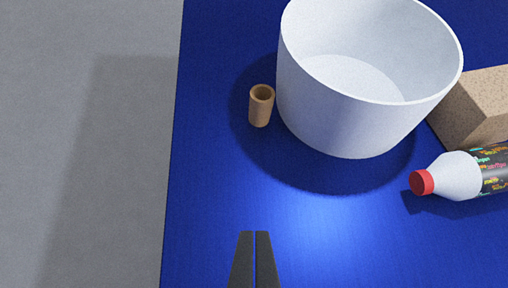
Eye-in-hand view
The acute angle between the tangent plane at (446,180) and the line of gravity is 49°.
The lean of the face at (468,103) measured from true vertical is 0°.
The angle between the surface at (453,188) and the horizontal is 63°.
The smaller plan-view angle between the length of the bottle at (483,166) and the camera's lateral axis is 13°.
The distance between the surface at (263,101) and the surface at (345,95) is 11.5 centimeters.
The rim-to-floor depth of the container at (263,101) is 4.7 centimeters.
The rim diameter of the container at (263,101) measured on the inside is 2.4 centimeters.
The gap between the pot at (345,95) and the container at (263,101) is 0.9 centimeters.
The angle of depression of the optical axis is 56°.
